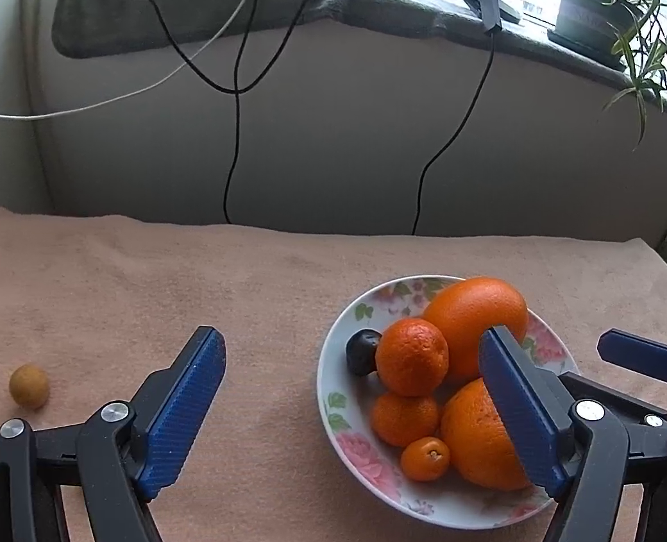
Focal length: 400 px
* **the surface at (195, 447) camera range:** 0.20 m
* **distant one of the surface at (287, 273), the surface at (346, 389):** The surface at (287, 273)
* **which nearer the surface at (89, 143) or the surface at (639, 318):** The surface at (639, 318)
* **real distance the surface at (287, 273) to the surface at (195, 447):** 0.15 m
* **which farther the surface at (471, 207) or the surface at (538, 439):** The surface at (471, 207)
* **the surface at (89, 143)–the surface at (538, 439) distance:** 0.50 m
